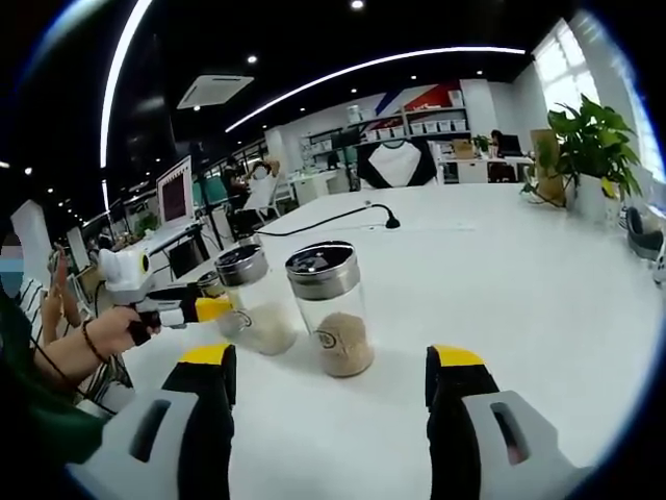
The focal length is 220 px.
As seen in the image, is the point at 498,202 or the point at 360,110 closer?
the point at 498,202

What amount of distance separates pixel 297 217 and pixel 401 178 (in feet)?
2.220

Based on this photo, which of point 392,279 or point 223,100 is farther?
point 223,100

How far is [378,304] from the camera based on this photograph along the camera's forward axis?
27.9 cm

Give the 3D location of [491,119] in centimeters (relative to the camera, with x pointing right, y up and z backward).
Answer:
(334.7, 270.3, -303.2)

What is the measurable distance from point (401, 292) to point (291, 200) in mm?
3565

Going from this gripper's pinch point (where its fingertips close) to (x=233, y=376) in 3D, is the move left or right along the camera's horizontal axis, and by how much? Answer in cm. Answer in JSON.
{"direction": "left", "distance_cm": 5.9}

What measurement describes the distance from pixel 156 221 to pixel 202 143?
149.8cm

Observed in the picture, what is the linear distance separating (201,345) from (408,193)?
89.9cm

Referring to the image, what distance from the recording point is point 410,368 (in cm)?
17.6

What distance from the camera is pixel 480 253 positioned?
0.321 m

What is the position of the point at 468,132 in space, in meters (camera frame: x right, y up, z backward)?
(2.854, 2.407, -3.409)

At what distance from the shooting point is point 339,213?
2.586ft

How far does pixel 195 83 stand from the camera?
67.85 inches

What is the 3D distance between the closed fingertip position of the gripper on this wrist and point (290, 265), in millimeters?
68

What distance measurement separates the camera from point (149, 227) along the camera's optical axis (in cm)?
220.6

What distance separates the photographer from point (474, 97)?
3029 mm

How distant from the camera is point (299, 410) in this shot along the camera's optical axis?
157mm

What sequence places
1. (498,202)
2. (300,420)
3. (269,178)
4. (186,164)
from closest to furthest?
(300,420)
(498,202)
(186,164)
(269,178)

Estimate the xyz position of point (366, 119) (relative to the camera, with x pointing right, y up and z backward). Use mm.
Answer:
(860, 3100, -4538)

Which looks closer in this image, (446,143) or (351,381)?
(351,381)

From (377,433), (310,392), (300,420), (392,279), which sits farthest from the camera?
(392,279)

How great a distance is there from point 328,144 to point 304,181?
7.846ft

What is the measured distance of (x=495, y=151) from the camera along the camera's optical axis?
1999 millimetres

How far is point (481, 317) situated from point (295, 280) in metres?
0.213

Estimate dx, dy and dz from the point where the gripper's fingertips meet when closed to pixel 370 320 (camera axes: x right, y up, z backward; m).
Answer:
(0.038, -0.031, -0.127)

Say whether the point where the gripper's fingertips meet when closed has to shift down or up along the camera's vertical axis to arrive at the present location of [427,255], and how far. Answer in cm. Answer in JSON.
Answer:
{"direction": "up", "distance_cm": 4.4}
